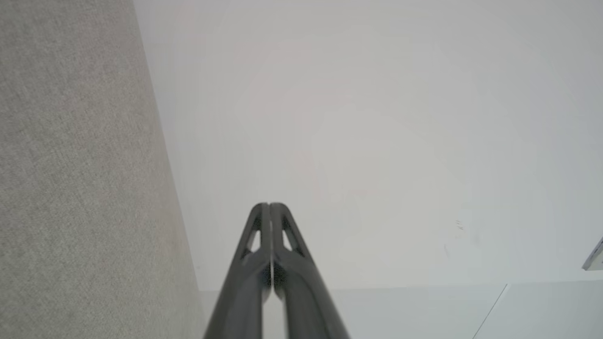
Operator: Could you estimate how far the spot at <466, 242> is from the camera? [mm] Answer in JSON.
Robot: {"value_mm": 729}
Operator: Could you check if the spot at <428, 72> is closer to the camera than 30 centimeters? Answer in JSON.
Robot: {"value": false}
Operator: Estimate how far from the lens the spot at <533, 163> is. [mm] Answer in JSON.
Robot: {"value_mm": 610}
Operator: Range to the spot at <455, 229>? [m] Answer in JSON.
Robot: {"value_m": 0.708}
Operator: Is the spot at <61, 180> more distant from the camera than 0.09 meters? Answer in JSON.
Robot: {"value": true}
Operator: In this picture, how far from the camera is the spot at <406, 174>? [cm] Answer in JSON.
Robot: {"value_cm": 63.3}
